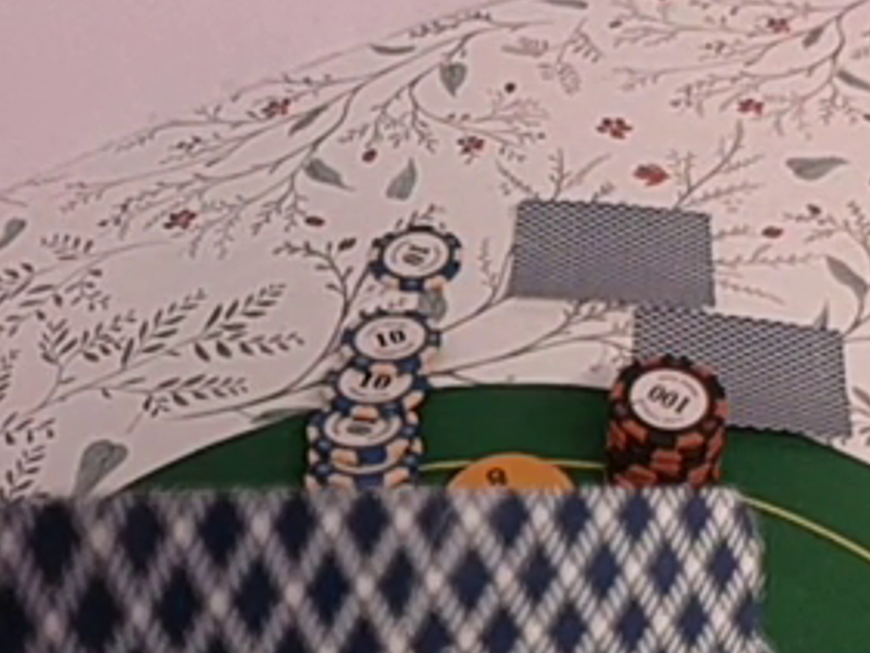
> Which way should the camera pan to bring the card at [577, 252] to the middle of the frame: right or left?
right
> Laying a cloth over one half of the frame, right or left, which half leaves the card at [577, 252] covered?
right
